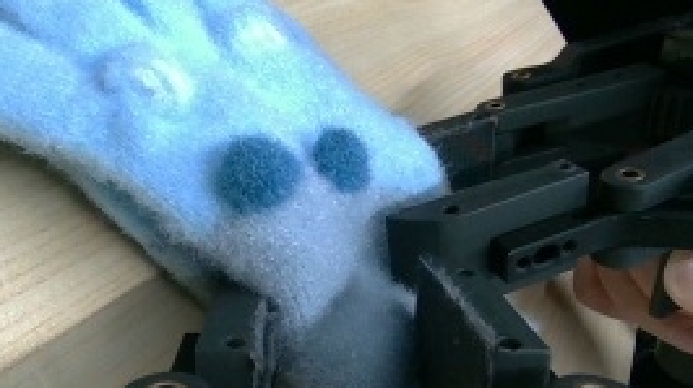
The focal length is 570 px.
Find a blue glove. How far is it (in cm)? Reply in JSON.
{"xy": [126, 61], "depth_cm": 9.3}
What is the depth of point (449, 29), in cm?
24.3
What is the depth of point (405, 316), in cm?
9.8
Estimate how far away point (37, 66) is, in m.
0.086
